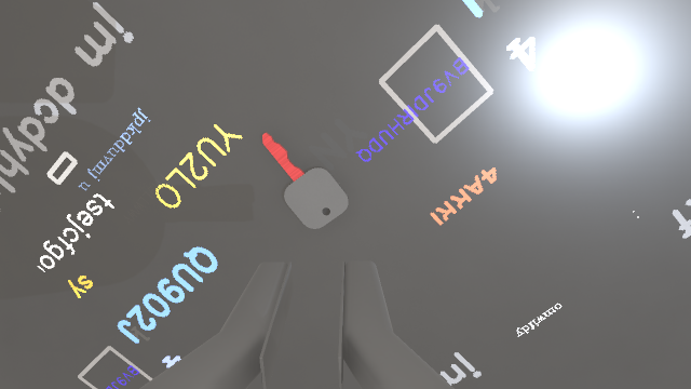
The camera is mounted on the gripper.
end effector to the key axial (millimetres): 83
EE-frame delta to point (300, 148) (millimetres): left: 15, up: 17, forward: 87
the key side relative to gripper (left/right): left
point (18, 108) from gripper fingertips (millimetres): 178
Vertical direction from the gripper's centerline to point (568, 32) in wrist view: up
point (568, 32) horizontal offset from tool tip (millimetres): right: 99
